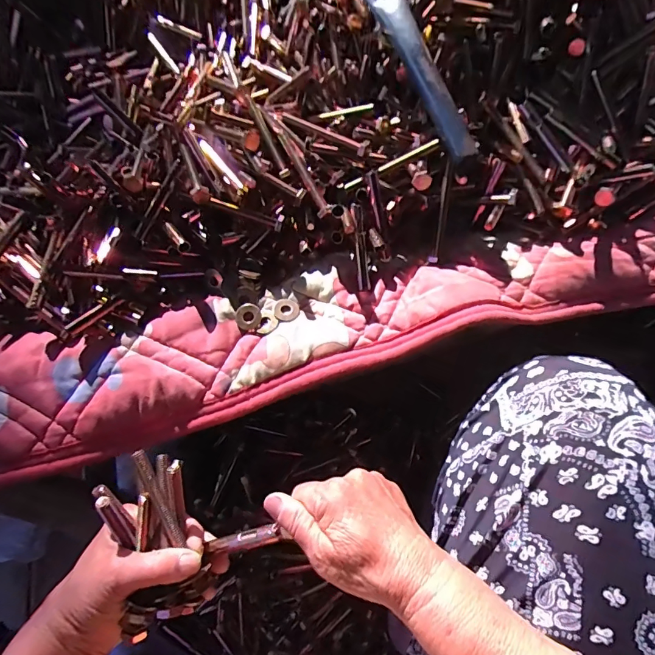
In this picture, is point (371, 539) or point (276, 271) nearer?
point (371, 539)

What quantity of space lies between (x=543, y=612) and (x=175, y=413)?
30.7cm

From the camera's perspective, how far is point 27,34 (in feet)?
1.807

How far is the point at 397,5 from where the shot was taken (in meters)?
0.428

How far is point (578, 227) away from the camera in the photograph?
0.436 metres

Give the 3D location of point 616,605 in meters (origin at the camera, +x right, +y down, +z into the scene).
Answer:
(0.172, 0.166, 0.258)

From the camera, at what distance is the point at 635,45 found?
0.432 metres

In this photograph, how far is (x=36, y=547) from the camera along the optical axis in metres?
0.646

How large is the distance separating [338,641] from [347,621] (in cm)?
2.4

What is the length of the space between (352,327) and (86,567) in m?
0.274

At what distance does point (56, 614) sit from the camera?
0.913ft

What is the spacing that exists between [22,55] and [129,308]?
411mm

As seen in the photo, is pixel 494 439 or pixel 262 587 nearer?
pixel 494 439

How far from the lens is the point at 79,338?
0.390m

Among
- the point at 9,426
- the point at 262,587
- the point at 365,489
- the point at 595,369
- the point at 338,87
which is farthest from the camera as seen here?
the point at 262,587

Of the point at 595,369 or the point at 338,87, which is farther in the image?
the point at 338,87

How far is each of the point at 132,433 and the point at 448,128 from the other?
0.396 meters

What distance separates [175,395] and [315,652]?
395 millimetres

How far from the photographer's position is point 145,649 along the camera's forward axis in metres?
0.547

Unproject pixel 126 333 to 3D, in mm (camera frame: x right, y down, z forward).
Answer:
(-185, 6, 397)

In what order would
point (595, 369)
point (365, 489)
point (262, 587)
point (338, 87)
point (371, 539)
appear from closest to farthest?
point (371, 539) < point (365, 489) < point (595, 369) < point (338, 87) < point (262, 587)

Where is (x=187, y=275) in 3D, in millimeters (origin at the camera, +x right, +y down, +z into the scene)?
(-139, -52, 431)

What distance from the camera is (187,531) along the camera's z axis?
0.308m
